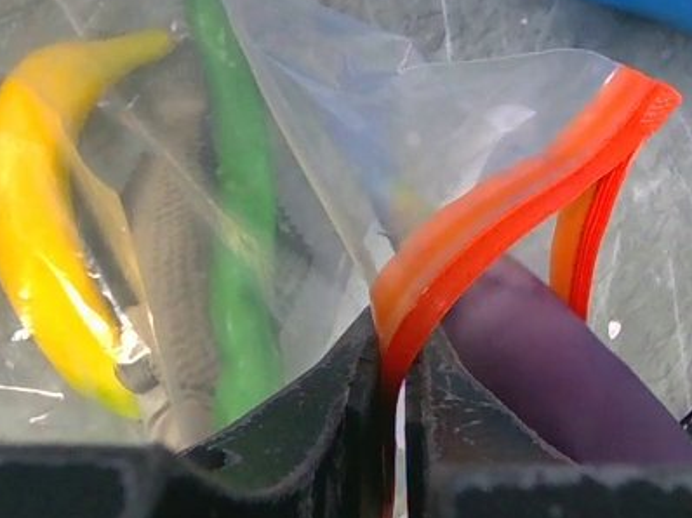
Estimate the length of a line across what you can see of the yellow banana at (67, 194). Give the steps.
Physical size ≈ 13.6 cm
Opposite edges: (52, 364), (81, 42)
Apparent size = √((81 - 52)² + (364 - 42)²) = 323 px
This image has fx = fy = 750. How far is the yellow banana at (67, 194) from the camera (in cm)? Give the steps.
Distance = focal length × physical size / apparent size = 750 × 13.6 / 323 = 31.6 cm
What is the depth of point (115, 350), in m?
0.310
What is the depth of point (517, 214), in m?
0.124
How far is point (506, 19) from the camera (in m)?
0.413
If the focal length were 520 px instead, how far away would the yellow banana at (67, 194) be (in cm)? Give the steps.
Distance = focal length × physical size / apparent size = 520 × 13.6 / 323 = 21.9 cm
